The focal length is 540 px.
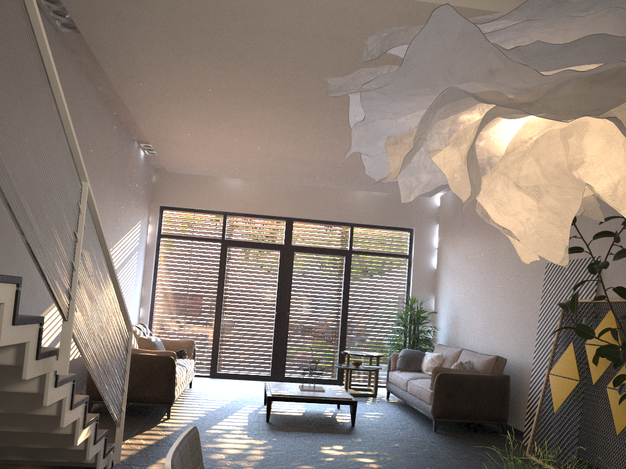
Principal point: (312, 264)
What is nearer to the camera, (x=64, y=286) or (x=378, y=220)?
(x=64, y=286)

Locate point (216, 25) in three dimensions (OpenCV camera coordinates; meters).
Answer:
(-0.74, -1.83, 4.15)

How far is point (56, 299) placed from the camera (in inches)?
100

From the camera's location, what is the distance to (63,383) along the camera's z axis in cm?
287

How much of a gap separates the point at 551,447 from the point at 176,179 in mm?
7047

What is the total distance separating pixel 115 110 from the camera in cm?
659

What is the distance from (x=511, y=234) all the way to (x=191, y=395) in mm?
6736

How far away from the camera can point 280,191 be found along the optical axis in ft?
31.5

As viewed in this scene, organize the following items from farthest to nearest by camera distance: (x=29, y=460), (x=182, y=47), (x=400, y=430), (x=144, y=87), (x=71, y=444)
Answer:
1. (x=400, y=430)
2. (x=144, y=87)
3. (x=182, y=47)
4. (x=29, y=460)
5. (x=71, y=444)

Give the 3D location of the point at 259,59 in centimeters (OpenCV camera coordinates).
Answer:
(-46, -177, 467)

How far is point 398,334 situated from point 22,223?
327 inches

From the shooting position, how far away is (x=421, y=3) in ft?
12.0

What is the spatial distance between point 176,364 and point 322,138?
347cm

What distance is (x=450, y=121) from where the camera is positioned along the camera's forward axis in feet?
4.41

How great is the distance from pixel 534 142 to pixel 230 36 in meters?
3.73

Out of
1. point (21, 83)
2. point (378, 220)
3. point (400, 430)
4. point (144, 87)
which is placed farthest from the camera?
point (378, 220)

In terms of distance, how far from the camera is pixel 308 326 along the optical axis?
9.67m

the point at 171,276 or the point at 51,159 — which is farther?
the point at 171,276

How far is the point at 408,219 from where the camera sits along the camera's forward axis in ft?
32.3

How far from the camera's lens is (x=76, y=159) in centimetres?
268

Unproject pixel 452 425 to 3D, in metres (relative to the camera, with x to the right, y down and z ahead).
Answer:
(1.73, 2.00, 6.72)

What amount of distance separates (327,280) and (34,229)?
769cm
